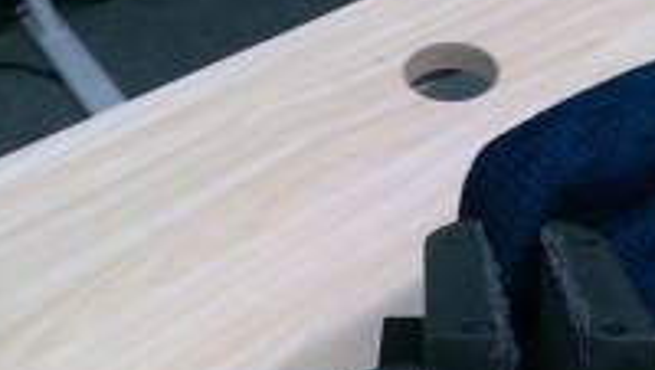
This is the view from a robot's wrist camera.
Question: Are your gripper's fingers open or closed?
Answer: They are open, with a gap between them.

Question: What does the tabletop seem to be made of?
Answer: It seems to be made of pale wood, or something with a wood-grain finish.

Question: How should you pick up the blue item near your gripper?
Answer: Pinch a raised part of it between your fingers and lift it gently so it doesn't snag.

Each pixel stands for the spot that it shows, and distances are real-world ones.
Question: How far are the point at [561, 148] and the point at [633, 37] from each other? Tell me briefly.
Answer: Approximately 12.6 inches.

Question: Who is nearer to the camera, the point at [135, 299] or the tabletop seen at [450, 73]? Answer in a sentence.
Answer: The point at [135, 299] is in front.

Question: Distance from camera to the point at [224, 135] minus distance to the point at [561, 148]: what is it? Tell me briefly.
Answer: Something like 10.4 inches.

